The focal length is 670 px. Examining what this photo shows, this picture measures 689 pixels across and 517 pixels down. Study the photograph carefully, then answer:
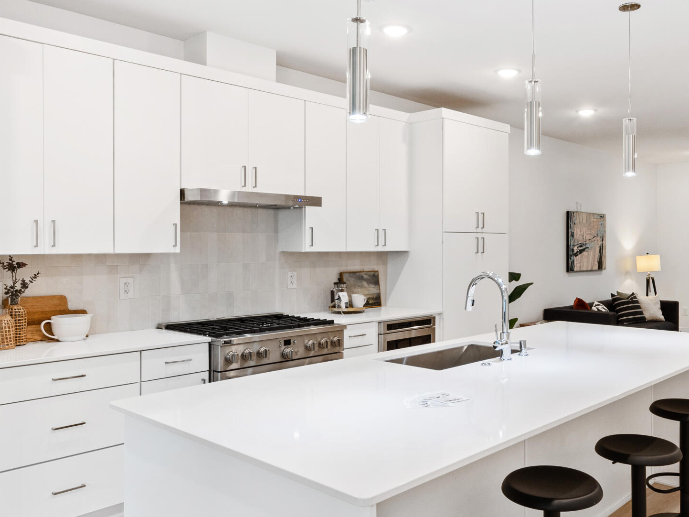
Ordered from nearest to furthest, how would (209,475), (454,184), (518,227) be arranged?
(209,475), (454,184), (518,227)

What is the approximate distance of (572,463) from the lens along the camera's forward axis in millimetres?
2826

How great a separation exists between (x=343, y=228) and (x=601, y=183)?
473cm

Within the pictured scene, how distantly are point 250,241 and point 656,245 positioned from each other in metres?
7.01

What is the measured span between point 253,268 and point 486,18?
2.10m

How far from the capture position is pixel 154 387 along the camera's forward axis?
3.43m

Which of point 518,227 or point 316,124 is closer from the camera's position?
point 316,124

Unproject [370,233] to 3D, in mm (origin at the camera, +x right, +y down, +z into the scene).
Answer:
(202, -174, 4652)

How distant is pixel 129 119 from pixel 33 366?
1.27 metres

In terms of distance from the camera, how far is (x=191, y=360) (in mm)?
3529

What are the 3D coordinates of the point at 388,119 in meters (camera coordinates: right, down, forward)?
(0.33, -0.99, 4.75)

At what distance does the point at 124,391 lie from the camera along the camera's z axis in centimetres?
335

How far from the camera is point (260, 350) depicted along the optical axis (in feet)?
12.1

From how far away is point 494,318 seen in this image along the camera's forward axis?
5.09 metres

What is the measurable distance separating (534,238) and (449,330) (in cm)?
245

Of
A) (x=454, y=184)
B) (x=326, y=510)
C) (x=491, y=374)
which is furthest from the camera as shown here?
(x=454, y=184)

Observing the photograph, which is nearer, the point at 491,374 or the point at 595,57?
the point at 491,374

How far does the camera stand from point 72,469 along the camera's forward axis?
126 inches

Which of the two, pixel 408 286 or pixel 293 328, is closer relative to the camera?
pixel 293 328

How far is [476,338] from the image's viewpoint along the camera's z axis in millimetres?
3281

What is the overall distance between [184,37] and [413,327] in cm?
233

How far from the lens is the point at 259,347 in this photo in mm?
3682

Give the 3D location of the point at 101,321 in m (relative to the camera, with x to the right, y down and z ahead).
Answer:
(-1.26, 0.33, 3.83)
